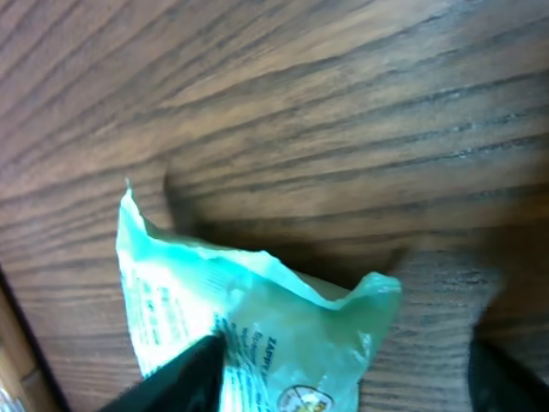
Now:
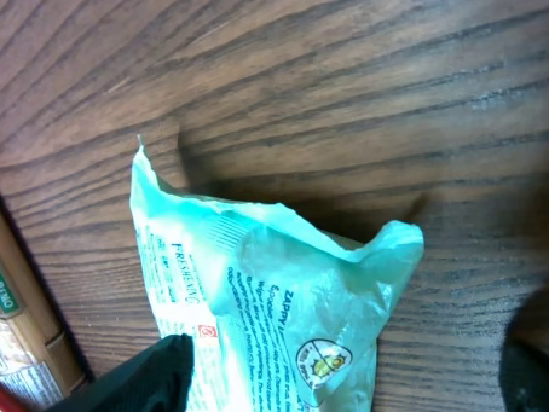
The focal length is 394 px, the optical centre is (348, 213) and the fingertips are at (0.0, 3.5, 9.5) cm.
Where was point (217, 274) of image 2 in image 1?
[202, 318]
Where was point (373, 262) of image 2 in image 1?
[353, 311]
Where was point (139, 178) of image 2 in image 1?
[127, 222]
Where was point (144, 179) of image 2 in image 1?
[131, 223]
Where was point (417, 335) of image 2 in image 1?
[397, 375]
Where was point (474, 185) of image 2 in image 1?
[447, 235]
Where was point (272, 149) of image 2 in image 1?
[255, 195]
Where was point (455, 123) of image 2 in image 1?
[429, 177]
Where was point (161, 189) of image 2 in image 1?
[148, 234]
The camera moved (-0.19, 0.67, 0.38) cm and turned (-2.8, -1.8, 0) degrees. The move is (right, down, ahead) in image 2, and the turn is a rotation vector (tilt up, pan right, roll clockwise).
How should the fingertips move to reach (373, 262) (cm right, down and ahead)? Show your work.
Match in image 1: (353, 311)
Lens distortion: small
With the camera's turn undone = (353, 311) rotated by (2.8, 1.8, 0) degrees = (365, 291)
Disparity in y = 291 - 262 = 29 px
Pixels from centre = 291 - 213 = 78 px
Depth = (focal length · move down - pixels from centre · move ahead) / disparity = (394 · 0.67 - 78 · 0.38) / 29 = (263.98 - 29.64) / 29 = 234.34 / 29 = 8.1 cm
Right of the camera = (x - centre x) · depth / focal length = (373 - 348) · 8.1 / 394 = 0.5 cm
Down from the camera = (y - centre y) · depth / focal length = (262 - 213) · 8.1 / 394 = 1.0 cm
Offset = (right, down, depth) - fingertips = (0.5, 1.0, 8.1) - (0.0, 3.5, 9.5) = (0.5, -2.5, -1.4) cm
If I closed now, would that point be between the fingertips? no
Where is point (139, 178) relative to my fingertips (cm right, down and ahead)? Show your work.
Match in image 1: (127, 222)
Lens distortion: small
With the camera's turn undone = (127, 222) rotated by (2.8, 1.8, 0) degrees = (143, 203)
Disparity in y = 203 - 178 = 25 px
Pixels from centre = 203 - 213 = -10 px
Depth = (focal length · move down - pixels from centre · move ahead) / disparity = (394 · 0.67 - (-10) · 0.38) / 25 = (263.98 - (-3.8)) / 25 = 267.78 / 25 = 10.7 cm
Right of the camera = (x - centre x) · depth / focal length = (139 - 348) · 10.7 / 394 = -5.7 cm
Down from the camera = (y - centre y) · depth / focal length = (178 - 213) · 10.7 / 394 = -1.0 cm
Offset = (right, down, depth) - fingertips = (-5.7, -1.0, 10.7) - (0.0, 3.5, 9.5) = (-5.7, -4.5, 1.2) cm
If I closed now, would that point be between the fingertips? no
